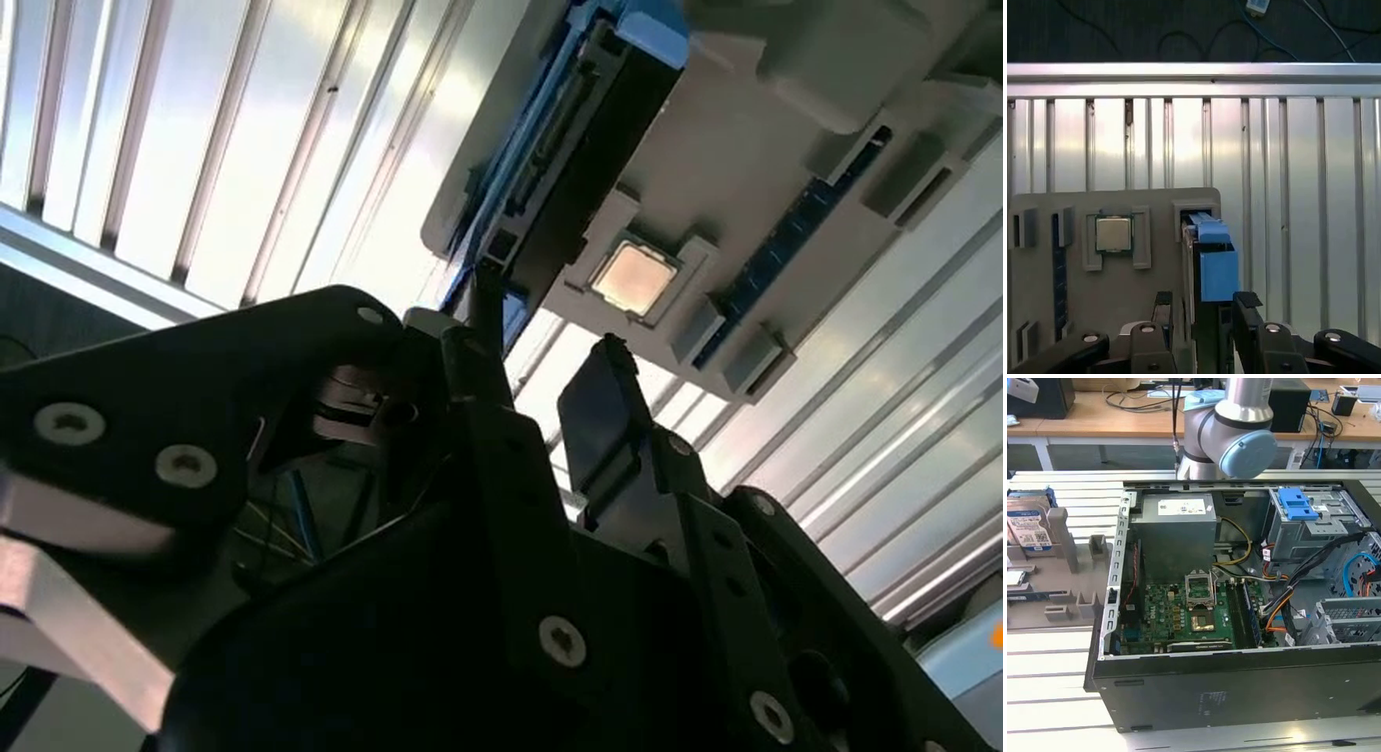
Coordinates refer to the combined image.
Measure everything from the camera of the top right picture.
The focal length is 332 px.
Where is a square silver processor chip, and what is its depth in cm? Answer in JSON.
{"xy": [1114, 235], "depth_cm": 31.3}
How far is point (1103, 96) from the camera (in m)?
0.338
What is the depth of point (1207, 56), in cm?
119.1
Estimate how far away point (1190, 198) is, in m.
0.327
